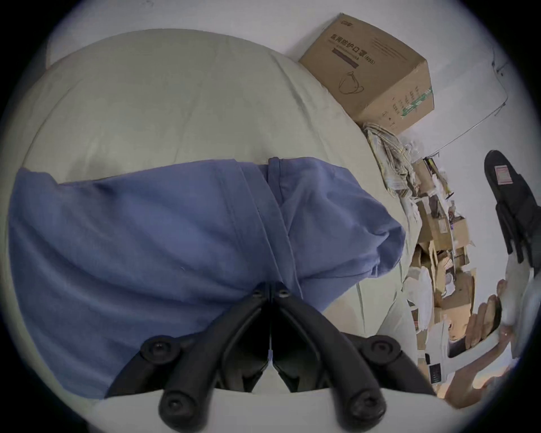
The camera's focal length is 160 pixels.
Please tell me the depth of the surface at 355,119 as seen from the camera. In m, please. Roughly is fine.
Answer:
Relative to the camera, the surface at 355,119 sits at a depth of 0.57 meters.
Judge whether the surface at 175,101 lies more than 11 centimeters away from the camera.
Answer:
Yes.
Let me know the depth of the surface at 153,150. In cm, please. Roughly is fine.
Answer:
The surface at 153,150 appears at a camera distance of 11 centimeters.
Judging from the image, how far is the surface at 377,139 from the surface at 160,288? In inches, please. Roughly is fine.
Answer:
The distance from the surface at 377,139 to the surface at 160,288 is 30 inches.
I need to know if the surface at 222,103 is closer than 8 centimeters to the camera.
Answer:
No.
